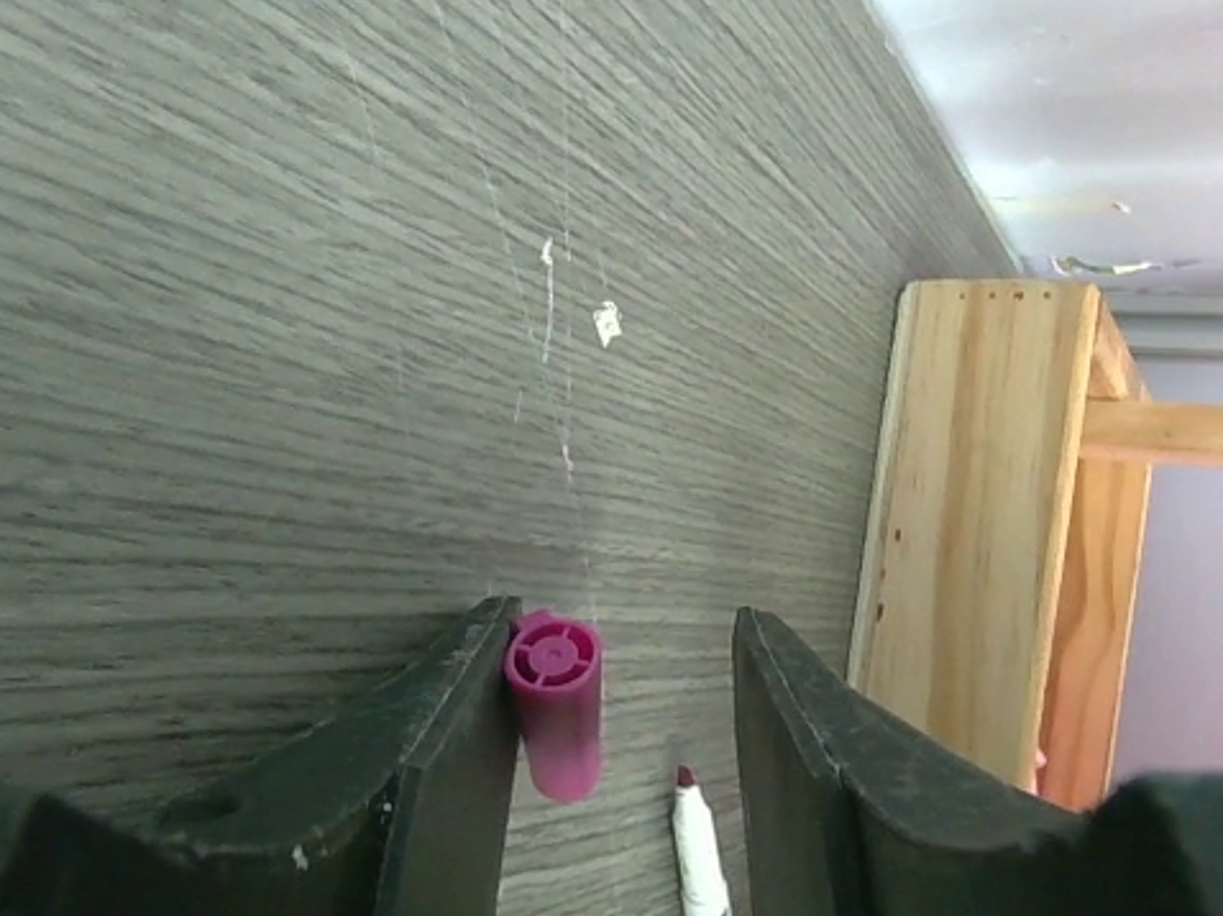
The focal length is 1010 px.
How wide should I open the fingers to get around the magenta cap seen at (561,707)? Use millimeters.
The estimated width of the magenta cap seen at (561,707) is 11 mm.
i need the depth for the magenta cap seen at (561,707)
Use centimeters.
The magenta cap seen at (561,707) has a depth from the camera of 13.2 cm.
